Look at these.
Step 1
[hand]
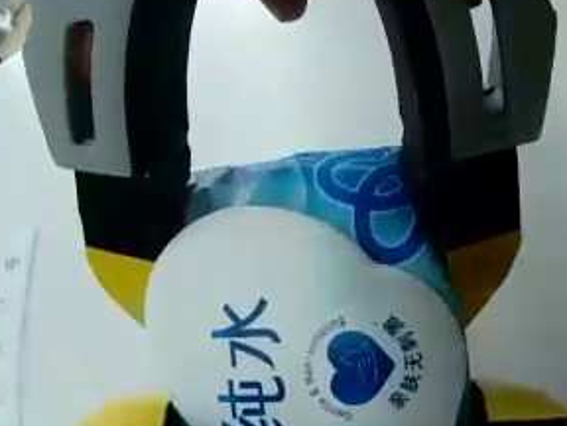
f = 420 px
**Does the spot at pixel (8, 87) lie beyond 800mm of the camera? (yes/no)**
no

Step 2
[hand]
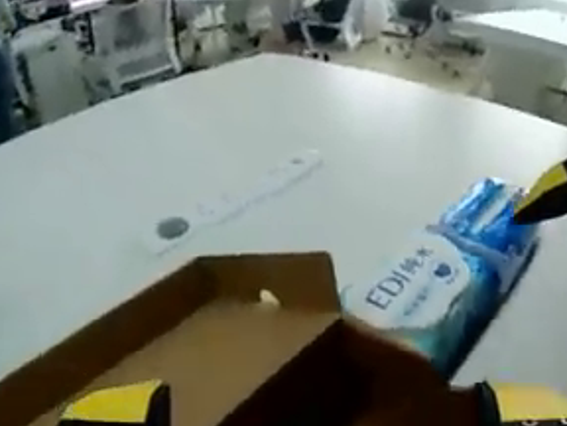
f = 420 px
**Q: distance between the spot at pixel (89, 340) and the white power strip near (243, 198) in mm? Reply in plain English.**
The vector from the spot at pixel (89, 340) to the white power strip near (243, 198) has a length of 281mm.

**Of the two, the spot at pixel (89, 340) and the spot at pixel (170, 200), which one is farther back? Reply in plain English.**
Between the spot at pixel (89, 340) and the spot at pixel (170, 200), the greater distance from the camera belongs to the spot at pixel (170, 200).

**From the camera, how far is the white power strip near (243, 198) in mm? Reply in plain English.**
Measured from the camera, the white power strip near (243, 198) is 523mm away.

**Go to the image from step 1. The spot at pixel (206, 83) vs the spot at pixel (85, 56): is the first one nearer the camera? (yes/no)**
no

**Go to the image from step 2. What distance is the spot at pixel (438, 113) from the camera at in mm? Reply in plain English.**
By my estimate, the spot at pixel (438, 113) is 739mm from the camera.

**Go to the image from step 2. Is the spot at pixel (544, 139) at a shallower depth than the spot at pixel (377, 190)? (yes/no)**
no

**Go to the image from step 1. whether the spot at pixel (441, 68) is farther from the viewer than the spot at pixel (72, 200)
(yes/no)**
no

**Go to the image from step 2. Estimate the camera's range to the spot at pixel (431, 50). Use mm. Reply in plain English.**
The distance from the camera to the spot at pixel (431, 50) is 4091mm.

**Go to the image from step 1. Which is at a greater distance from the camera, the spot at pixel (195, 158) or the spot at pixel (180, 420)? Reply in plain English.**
Out of the spot at pixel (195, 158) and the spot at pixel (180, 420), the one further from the camera is the spot at pixel (195, 158).

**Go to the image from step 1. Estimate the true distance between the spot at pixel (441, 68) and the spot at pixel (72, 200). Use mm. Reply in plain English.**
The actual distance between the spot at pixel (441, 68) and the spot at pixel (72, 200) is close to 350mm.

